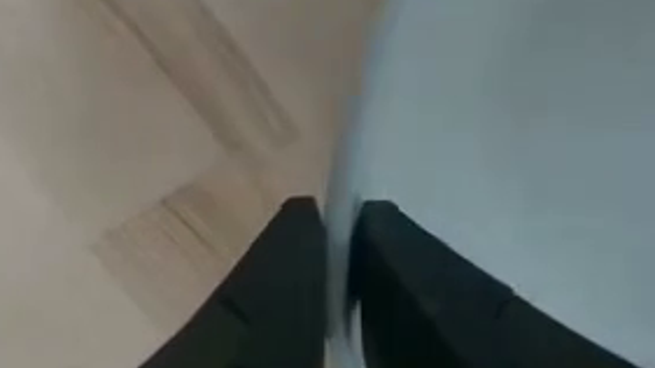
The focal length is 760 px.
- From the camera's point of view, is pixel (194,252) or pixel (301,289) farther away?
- pixel (194,252)
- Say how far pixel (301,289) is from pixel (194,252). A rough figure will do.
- approx. 4 inches
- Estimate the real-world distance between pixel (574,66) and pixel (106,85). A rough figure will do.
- approx. 4 inches
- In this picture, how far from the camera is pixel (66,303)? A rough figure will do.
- approx. 7 inches
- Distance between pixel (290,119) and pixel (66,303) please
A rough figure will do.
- approx. 3 inches
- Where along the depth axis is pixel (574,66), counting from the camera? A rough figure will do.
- approx. 6 inches
